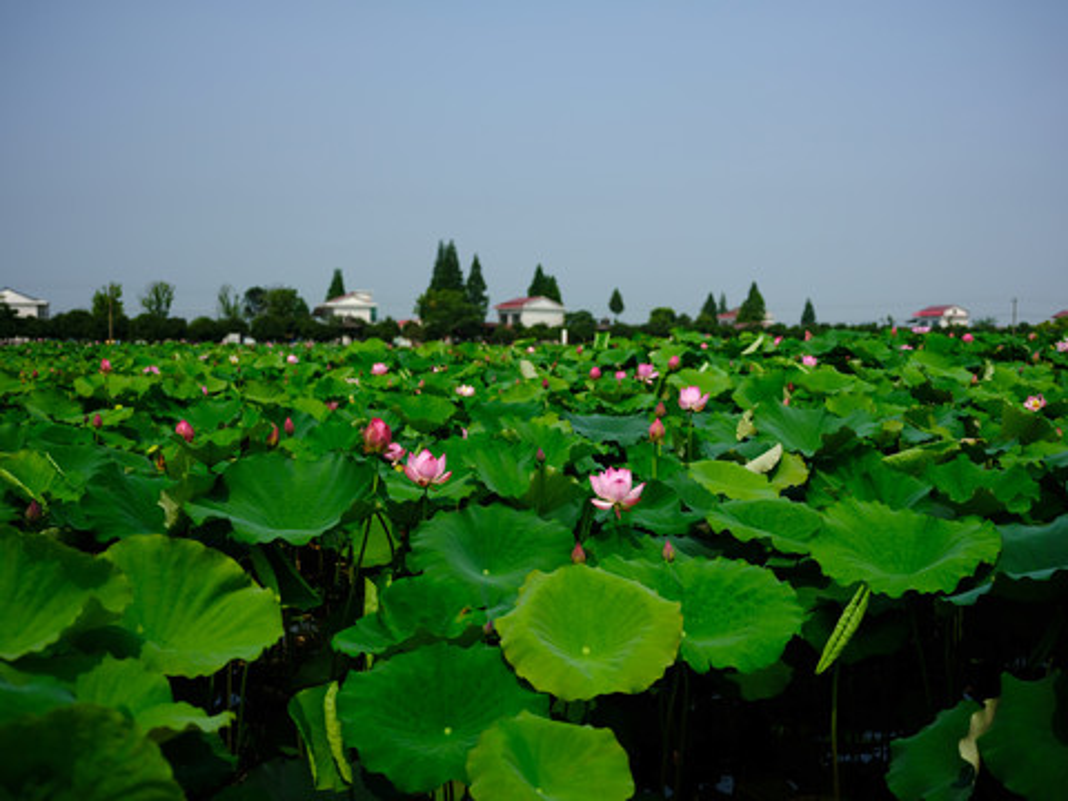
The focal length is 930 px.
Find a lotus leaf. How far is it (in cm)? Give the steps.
Pixel: (902, 548)
Endpoints: (813, 544), (997, 552)
Apparent size = √((997 - 813)² + (552 - 544)²) = 184 px
True size ≈ 52.7 cm
Distance = focal length × true size / apparent size = 930 × 52.7 / 184 = 266.4 cm
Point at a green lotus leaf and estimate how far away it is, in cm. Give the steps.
Pixel: (724, 608)
Endpoints: (608, 559), (788, 639)
Apparent size = √((788 - 608)² + (639 - 559)²) = 197 px
True size ≈ 51.7 cm
Distance = focal length × true size / apparent size = 930 × 51.7 / 197 = 244.1 cm
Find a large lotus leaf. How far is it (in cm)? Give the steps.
Pixel: (428, 710)
Endpoints: (345, 739), (517, 681)
Apparent size = √((517 - 345)² + (739 - 681)²) = 182 px
True size ≈ 41.1 cm
Distance = focal length × true size / apparent size = 930 × 41.1 / 182 = 210.0 cm
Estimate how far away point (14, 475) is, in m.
3.095
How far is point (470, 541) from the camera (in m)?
2.810
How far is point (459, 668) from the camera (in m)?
2.133
